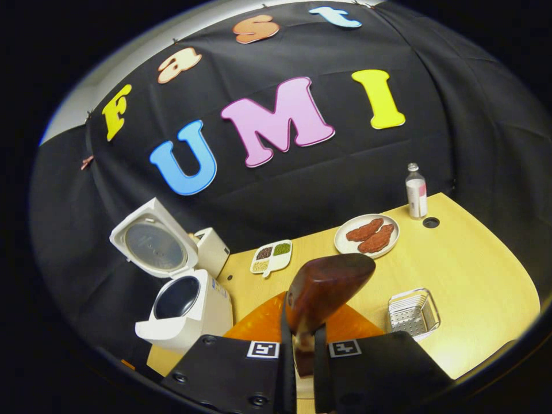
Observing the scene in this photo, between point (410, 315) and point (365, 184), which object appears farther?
point (365, 184)

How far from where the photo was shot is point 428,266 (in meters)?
0.30

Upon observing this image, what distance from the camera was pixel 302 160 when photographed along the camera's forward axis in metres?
0.66

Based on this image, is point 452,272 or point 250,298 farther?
point 250,298

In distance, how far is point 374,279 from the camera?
0.36 meters

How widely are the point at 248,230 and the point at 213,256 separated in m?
0.21

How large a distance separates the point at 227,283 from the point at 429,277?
2.064 ft

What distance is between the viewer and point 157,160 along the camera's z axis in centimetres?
69.4

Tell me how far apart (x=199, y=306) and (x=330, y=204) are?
61.7 cm

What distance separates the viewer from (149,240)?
0.42 m

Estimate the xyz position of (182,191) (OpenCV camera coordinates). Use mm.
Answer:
(-424, -79, 758)

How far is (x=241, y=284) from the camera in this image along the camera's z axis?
570 millimetres

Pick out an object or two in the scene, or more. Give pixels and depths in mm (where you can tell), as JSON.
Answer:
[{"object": "bottle", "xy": [417, 198], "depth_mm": 422}, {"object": "wooden spoon", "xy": [326, 287], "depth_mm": 61}, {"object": "plate", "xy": [345, 244], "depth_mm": 522}, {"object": "table", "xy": [478, 287]}]

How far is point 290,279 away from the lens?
498mm

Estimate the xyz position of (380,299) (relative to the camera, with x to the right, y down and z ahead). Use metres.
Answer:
(0.219, 0.229, 0.304)

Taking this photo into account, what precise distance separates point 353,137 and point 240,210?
0.56 metres

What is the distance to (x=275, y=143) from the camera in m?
0.65
